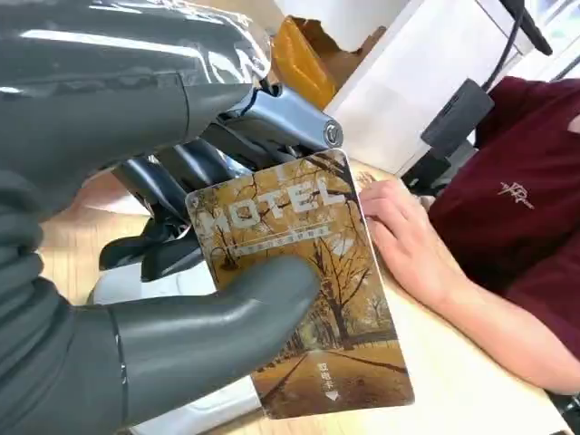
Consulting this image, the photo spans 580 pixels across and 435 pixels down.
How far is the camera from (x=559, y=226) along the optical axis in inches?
18.68

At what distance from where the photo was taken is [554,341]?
377 millimetres

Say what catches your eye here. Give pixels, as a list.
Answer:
- card [348,295]

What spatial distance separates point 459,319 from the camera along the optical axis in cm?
38.9

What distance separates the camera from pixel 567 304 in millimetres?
390

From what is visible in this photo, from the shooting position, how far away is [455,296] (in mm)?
386

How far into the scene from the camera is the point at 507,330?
380mm

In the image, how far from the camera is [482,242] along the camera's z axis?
0.548 metres
